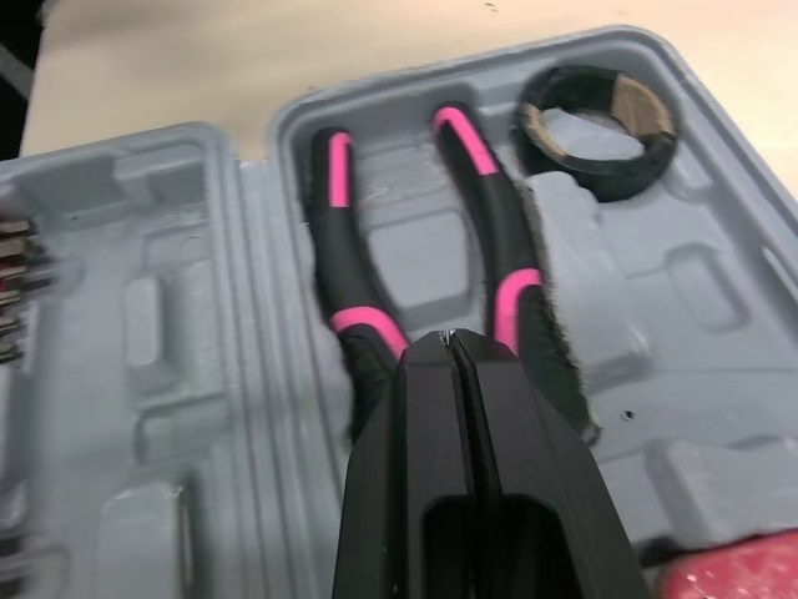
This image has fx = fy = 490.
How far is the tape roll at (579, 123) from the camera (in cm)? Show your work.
Real size ≈ 4.5 cm
Edge pixels: (520, 99), (668, 160)
Size in pixels = √((668 − 520)² + (160 − 99)²) = 160 px
Depth = focal length × real size / size in pixels = 490 × 4.5 / 160 = 13.8 cm
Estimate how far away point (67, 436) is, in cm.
11.4
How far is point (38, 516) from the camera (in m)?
0.106
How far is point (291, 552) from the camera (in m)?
0.093
